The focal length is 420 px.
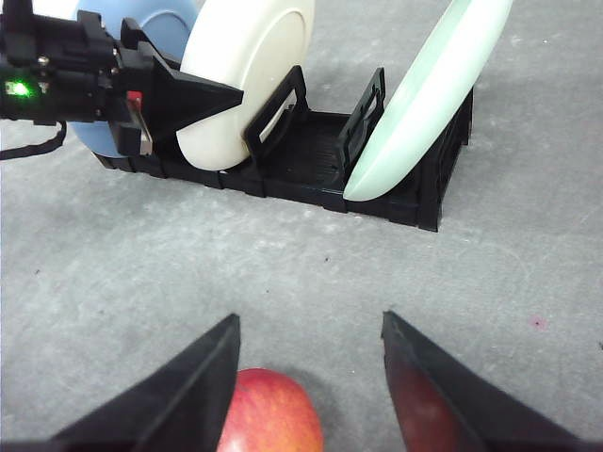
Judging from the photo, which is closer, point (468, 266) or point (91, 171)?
point (468, 266)

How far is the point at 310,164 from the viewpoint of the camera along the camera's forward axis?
16.80 inches

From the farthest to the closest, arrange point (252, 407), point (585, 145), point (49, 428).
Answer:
point (585, 145), point (49, 428), point (252, 407)

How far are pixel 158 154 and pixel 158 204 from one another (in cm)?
5.4

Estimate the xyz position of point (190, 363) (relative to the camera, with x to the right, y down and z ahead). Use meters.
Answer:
(-0.026, 0.030, 0.093)

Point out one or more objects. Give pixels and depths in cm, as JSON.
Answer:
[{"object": "pomegranate", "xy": [268, 414], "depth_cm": 21.7}]

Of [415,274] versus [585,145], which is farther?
[585,145]

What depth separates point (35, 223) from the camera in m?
0.477

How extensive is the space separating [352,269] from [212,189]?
0.185 meters

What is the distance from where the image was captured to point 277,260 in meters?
0.366

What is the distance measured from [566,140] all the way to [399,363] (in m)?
0.353

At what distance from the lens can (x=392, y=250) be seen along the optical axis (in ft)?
1.130

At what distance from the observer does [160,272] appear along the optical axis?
15.27 inches

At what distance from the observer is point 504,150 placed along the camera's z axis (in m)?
0.383

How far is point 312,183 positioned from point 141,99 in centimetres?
17.1

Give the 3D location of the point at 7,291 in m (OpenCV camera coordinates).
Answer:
(-0.297, 0.065, 0.419)

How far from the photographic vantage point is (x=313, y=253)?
361 millimetres

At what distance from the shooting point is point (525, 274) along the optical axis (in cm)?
30.5
